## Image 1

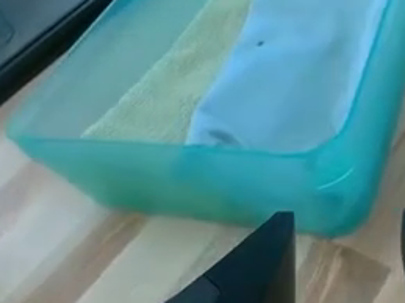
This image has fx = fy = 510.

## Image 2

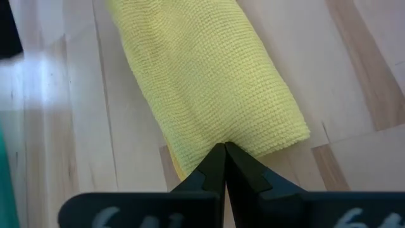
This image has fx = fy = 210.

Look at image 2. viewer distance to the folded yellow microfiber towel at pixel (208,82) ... 4 inches.
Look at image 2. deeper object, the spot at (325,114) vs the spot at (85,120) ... The spot at (85,120).
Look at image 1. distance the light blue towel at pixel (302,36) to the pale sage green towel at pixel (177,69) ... 3 inches.
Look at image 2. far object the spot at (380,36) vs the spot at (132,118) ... The spot at (132,118).
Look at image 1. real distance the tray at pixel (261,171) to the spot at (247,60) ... 4 inches.
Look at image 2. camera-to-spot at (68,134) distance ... 7 inches.
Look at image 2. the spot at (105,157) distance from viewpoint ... 6 inches.
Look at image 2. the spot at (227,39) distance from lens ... 4 inches.
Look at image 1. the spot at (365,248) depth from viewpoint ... 8 inches.
